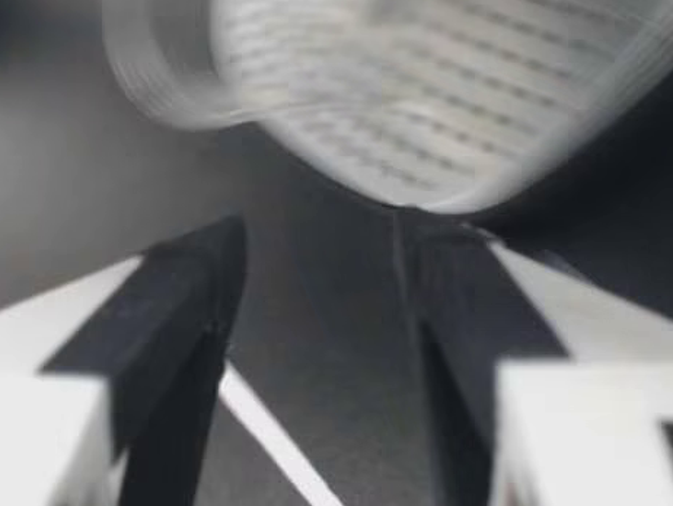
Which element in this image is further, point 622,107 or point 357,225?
point 357,225

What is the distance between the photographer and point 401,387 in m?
0.303

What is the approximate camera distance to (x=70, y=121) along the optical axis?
429 mm

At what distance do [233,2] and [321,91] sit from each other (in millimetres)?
56

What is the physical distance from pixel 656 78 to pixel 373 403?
0.133 m

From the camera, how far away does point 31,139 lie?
1.467ft

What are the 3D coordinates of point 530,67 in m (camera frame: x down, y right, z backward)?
(-0.052, 0.055, -0.265)

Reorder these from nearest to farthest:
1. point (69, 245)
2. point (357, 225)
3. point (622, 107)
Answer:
1. point (622, 107)
2. point (357, 225)
3. point (69, 245)

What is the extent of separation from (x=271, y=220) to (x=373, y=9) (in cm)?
8.9

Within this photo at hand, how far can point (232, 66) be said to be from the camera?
0.327 metres

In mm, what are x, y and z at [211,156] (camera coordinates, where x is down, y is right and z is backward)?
(-39, -50, -370)

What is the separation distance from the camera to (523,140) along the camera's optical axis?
0.868 ft

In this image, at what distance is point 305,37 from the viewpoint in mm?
313

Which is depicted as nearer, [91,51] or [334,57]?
[334,57]

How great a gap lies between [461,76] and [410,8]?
31mm

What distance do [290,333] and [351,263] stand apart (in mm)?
35

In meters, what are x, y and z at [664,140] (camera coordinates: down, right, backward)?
(-0.031, 0.091, -0.263)

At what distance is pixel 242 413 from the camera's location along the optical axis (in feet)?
1.112

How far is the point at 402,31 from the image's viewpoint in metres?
0.292

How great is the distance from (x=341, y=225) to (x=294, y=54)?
0.061m

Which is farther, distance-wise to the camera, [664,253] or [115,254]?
[115,254]

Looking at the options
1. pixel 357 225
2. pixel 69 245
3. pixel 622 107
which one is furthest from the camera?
pixel 69 245

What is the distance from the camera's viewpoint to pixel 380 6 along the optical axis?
0.975ft
